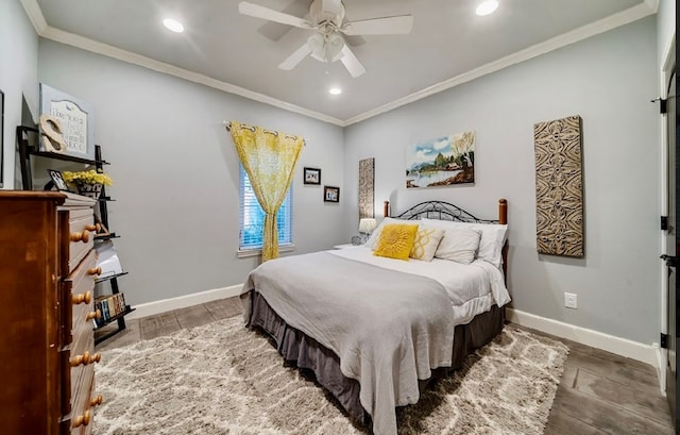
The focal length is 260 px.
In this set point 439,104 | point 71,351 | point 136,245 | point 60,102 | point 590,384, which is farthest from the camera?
point 439,104

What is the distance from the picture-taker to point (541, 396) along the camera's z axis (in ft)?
5.56

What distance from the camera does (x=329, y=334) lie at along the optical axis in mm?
1612

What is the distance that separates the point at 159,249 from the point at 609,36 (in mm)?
4803

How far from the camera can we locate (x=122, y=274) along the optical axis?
260cm

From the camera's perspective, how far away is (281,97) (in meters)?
3.82

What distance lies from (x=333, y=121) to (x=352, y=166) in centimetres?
87

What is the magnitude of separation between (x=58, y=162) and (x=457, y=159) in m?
4.12

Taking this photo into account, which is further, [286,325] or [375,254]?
[375,254]

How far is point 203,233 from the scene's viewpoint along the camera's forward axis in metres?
3.33

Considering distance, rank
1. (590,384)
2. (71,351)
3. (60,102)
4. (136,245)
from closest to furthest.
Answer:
(71,351) < (590,384) < (60,102) < (136,245)

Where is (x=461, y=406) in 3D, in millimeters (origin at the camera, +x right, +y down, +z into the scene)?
(739, 1149, 1601)

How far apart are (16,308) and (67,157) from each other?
2296mm

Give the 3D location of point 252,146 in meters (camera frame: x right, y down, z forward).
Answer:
(-1.22, -0.99, 3.67)

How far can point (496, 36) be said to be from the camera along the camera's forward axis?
246cm

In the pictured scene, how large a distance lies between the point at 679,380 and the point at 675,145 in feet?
4.29

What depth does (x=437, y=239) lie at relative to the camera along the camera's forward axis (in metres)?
2.67

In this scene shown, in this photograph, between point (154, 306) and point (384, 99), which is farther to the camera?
point (384, 99)

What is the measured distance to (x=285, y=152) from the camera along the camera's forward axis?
13.1 feet

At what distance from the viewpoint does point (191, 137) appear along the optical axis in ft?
10.6

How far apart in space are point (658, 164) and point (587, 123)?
586 mm

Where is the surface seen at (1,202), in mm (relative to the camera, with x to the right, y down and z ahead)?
(-832, -37, 648)

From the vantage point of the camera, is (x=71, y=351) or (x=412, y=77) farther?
(x=412, y=77)
